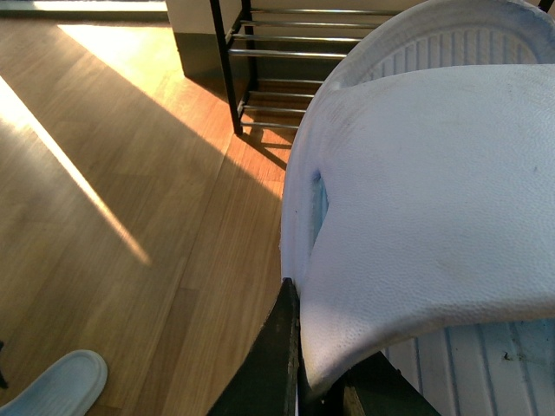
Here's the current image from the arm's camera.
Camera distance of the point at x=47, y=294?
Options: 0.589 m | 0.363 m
0.589 m

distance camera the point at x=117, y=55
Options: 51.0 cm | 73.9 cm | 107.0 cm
107.0 cm

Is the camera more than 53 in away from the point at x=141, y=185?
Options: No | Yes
No

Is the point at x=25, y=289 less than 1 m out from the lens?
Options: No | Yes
Yes

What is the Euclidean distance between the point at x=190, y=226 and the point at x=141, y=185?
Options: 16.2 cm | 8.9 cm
16.2 cm

